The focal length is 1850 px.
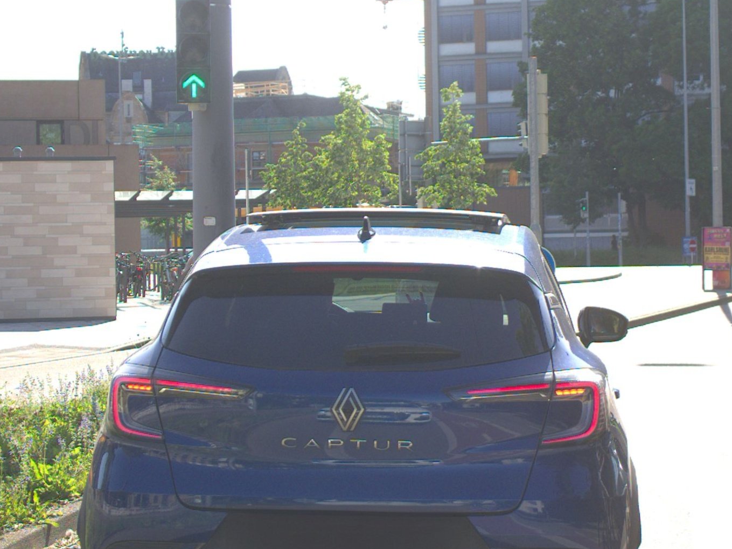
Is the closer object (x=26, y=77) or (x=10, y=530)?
(x=10, y=530)

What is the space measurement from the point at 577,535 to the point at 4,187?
27.7 metres

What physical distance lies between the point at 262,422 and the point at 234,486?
0.69ft

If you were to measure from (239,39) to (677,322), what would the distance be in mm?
15126

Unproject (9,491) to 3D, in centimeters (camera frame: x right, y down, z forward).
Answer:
(-168, 102, 869)

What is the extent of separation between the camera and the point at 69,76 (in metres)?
69.7

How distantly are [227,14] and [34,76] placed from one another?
2222 inches

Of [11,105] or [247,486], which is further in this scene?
[11,105]

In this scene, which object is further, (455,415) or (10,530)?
(10,530)

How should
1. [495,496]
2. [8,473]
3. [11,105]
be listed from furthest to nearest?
[11,105]
[8,473]
[495,496]

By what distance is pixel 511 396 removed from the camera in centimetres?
546

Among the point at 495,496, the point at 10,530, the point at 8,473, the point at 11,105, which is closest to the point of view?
the point at 495,496

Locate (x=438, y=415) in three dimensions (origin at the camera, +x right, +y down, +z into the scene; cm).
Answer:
(21, 41, 535)

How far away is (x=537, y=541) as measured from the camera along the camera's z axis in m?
5.35

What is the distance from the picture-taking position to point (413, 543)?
17.6 ft

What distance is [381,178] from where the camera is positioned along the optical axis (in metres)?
52.7

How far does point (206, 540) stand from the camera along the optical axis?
541 centimetres

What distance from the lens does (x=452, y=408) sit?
5.39m

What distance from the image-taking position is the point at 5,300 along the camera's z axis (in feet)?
105

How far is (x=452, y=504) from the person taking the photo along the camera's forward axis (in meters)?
5.33

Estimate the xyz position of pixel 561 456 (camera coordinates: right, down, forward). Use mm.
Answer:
(572, 528, 5411)

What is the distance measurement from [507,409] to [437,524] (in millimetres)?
395

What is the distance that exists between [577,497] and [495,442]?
284mm
